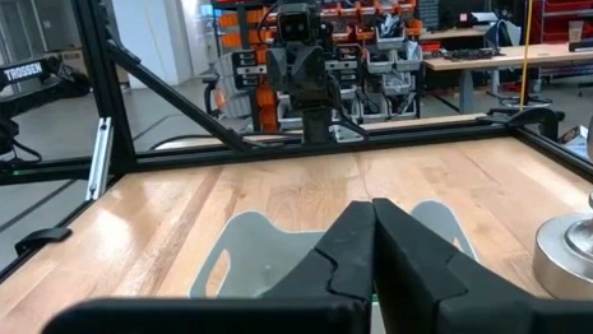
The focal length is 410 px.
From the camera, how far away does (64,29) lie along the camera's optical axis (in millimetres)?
4637

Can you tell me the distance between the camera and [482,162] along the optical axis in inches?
24.55

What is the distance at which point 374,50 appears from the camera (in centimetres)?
210.6

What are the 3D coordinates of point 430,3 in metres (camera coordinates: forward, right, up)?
(3.400, 1.163, 1.421)

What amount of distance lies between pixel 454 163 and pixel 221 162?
15.86 inches

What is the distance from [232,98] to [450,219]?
257.6cm

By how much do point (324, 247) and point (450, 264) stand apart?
22 millimetres

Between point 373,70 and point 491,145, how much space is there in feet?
4.93

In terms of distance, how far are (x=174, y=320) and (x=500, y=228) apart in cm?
48.0

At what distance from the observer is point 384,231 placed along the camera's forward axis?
0.08 m

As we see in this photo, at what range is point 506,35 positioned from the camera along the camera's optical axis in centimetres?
322.0

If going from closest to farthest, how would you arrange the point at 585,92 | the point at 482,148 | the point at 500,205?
the point at 500,205 < the point at 482,148 < the point at 585,92

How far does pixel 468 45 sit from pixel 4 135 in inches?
136.54

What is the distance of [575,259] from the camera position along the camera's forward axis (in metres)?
0.33

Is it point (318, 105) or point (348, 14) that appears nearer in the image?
point (318, 105)

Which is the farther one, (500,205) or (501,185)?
(501,185)

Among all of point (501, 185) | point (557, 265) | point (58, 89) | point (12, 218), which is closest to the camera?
point (557, 265)

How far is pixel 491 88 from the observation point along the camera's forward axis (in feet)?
11.28

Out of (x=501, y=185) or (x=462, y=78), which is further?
(x=462, y=78)

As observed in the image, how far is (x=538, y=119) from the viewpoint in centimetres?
72.1

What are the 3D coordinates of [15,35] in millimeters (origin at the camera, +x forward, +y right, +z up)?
(4662, -3061, 1456)

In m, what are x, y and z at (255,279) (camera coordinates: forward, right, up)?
(0.394, -0.037, -0.104)

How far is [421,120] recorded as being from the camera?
0.85 metres
